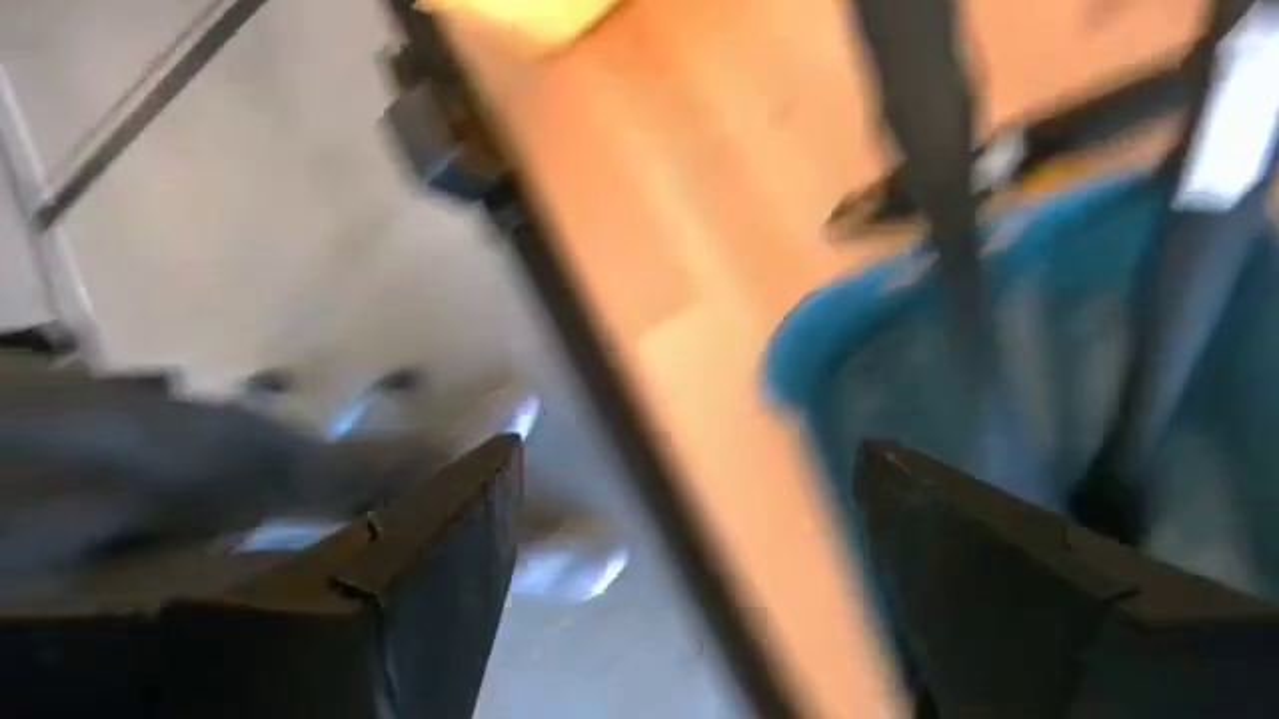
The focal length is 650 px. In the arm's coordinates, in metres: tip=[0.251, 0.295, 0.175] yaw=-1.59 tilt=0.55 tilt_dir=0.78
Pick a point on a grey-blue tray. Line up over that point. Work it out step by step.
Grey-blue tray: pixel (1040, 342)
Spot straight below the gripper: (829, 405)
Offset right in the image ≈ 0.077 m
Offset up in the image ≈ 0.024 m
Image right, in the arm's axes = (cos(yaw), sin(yaw)) = (cos(-1.59), sin(-1.59)) = (-0.019, -1.000)
Image up, in the arm's axes = (-sin(yaw), cos(yaw)) = (1.000, -0.019)
Move = offset right × image right + offset up × image up = 0.077 × (-0.019, -1.000) + 0.024 × (1.000, -0.019) = (0.023, -0.077) m
New position = tip + move = (0.251, 0.295) + (0.023, -0.077) = (0.274, 0.218) m
Distance to move = √(0.023² + (-0.077)²) = 0.080 m
Already lined up (within 0.02 m)? 0.080 ≥ 0.02, so no
